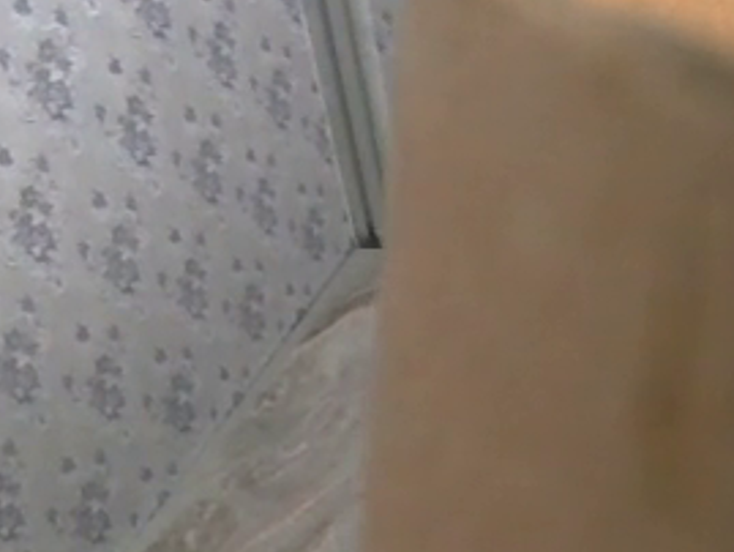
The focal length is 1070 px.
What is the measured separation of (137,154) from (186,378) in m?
0.172

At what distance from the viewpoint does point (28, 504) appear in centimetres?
66.2

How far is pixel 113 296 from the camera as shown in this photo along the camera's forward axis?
724mm

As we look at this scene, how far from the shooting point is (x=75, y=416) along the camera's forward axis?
2.283 ft

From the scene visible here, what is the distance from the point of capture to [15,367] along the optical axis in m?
0.645

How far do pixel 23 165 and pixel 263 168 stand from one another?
266 millimetres

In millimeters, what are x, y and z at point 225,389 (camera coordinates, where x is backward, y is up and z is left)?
(-852, -91, 114)

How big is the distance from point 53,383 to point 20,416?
0.033m

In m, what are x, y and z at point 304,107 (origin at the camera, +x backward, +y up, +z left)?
(-0.934, 0.139, 0.054)

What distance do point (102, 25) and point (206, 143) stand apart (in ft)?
0.441

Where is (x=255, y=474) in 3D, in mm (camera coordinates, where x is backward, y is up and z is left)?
(-770, -144, 82)

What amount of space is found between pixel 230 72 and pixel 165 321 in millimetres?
197

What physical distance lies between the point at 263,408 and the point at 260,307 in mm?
96

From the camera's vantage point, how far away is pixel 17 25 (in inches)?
25.06

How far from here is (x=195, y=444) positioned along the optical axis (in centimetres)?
81.8

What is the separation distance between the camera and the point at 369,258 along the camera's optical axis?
990mm

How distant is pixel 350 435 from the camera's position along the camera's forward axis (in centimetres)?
78.6

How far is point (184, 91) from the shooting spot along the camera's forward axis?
0.781m
